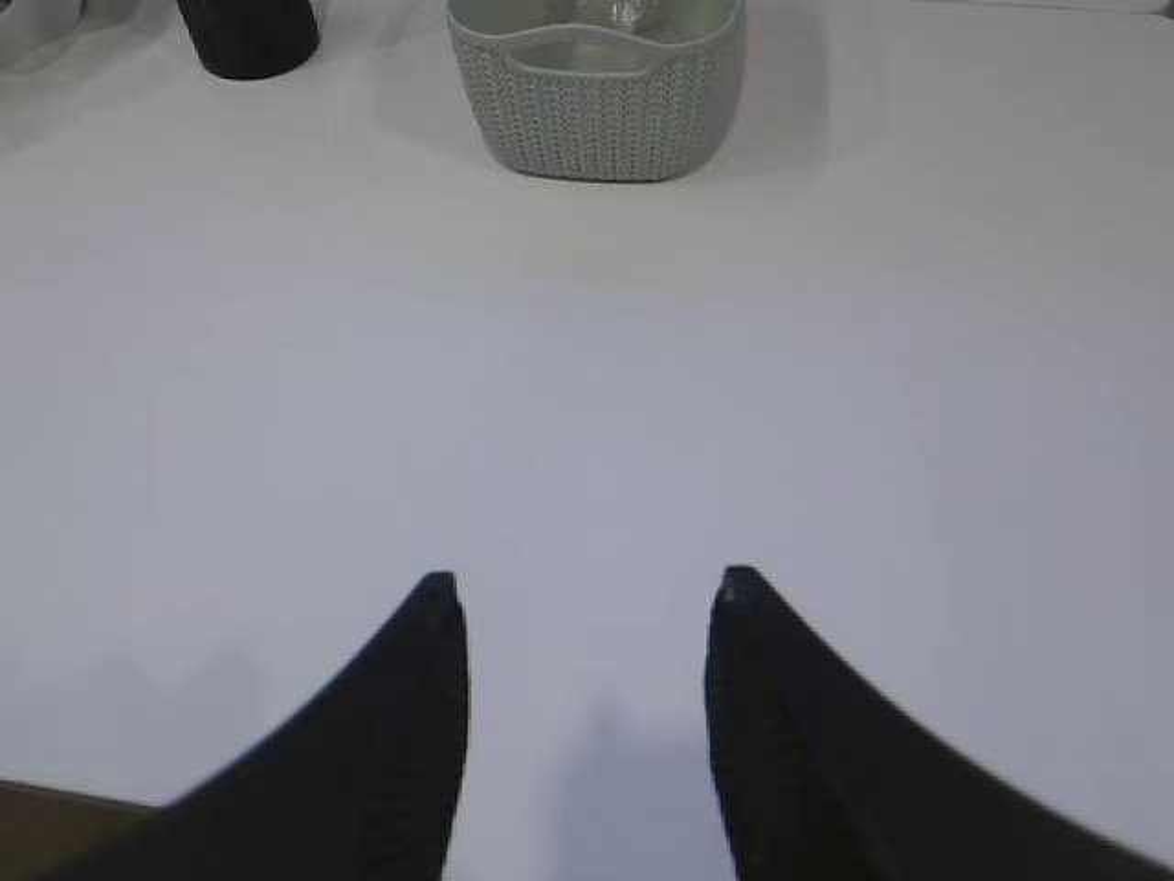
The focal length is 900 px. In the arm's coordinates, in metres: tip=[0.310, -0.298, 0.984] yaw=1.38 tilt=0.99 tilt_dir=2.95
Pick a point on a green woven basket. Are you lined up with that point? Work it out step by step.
Green woven basket: pixel (597, 100)
Spot straight below the gripper: (580, 822)
Gap right in the image ≈ 0.014 m
Gap up in the image ≈ 0.334 m
Image right, in the arm's axes = (cos(yaw), sin(yaw)) = (cos(1.38), sin(1.38)) = (0.190, 0.982)
Image up, in the arm's axes = (-sin(yaw), cos(yaw)) = (-0.982, 0.190)
Move = gap right · image right + gap up · image up = 0.014 · (0.190, 0.982) + 0.334 · (-0.982, 0.190) = (-0.325, 0.077) m
Target = tip + move = (0.310, -0.298) + (-0.325, 0.077) = (-0.015, -0.221) m
Length of the move = √((-0.325)² + 0.077²) = 0.334 m
Lined up (within 0.02 m)? 0.334 ≥ 0.02, so no
